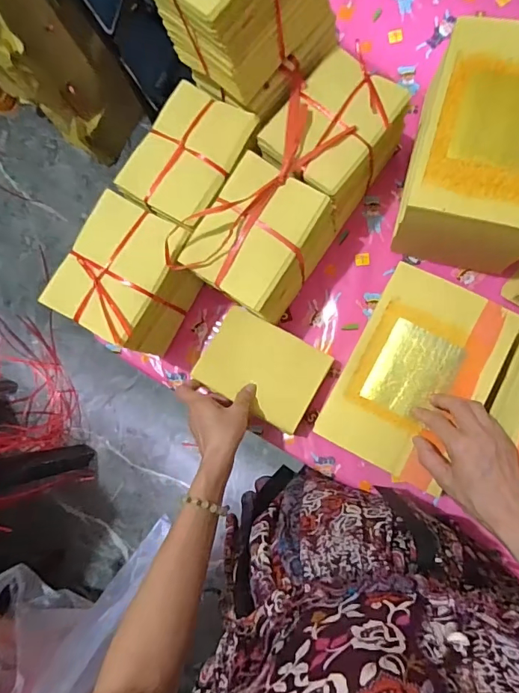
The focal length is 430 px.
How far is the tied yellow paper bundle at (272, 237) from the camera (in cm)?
59.1
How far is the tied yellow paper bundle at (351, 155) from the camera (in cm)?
60.3
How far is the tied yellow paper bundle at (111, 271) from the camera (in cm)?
58.9
